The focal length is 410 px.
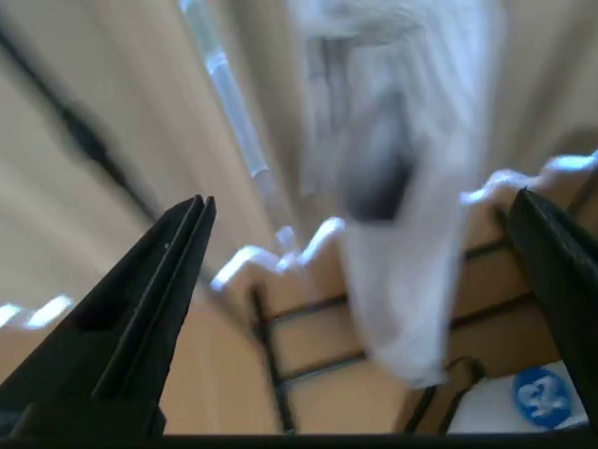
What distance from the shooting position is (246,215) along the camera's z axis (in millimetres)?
881

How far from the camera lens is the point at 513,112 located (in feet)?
2.544

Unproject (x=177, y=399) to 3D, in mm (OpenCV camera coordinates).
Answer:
(-292, 425, 993)

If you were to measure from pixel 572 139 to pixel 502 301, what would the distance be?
426mm

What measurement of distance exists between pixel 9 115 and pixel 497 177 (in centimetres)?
97.5

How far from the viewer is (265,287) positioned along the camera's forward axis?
109.9 centimetres

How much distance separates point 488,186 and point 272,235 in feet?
1.874

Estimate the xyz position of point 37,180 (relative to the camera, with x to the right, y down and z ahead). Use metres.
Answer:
(-0.418, -0.071, 0.674)

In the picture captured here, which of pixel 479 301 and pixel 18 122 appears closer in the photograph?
pixel 18 122

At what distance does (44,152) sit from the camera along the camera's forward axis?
624 millimetres

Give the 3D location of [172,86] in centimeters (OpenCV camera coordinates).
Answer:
(-17.6, -19.4, 57.7)

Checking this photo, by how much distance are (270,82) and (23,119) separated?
340mm

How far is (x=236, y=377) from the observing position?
0.998m

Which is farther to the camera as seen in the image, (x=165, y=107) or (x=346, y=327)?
(x=346, y=327)

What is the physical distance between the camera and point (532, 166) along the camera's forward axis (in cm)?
95.2

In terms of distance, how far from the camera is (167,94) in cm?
59.0

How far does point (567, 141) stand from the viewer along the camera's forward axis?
35.11 inches

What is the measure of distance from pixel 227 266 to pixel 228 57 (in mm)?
644

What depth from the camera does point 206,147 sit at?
69.1 centimetres

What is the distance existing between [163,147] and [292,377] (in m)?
0.625
